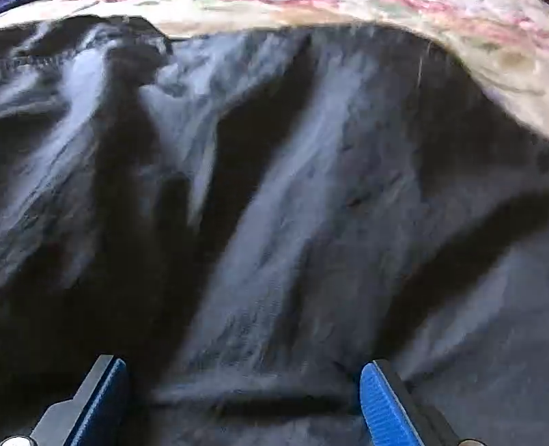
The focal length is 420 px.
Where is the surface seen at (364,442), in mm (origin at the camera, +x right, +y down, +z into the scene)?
(29, 67, 116)

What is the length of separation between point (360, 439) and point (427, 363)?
1.42 inches

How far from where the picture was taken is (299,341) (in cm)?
13.3

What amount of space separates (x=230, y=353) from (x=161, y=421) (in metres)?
0.031

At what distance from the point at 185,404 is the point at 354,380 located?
54 millimetres

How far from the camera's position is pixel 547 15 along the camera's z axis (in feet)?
3.145

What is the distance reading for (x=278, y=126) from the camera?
7.19 inches

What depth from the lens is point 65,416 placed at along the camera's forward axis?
0.256 feet

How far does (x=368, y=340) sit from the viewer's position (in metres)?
0.137

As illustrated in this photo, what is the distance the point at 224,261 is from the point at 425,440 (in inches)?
3.73

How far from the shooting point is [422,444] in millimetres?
76

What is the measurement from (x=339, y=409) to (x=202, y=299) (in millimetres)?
59

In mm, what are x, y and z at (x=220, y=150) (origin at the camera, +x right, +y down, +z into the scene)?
(-22, -30, 171)

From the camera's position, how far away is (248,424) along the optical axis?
11.7 centimetres

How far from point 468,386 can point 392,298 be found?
4.2 cm

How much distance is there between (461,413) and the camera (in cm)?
12.0

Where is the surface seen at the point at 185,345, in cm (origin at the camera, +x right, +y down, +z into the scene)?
(-2.9, 3.9, 13.2)

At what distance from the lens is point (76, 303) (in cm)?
12.4
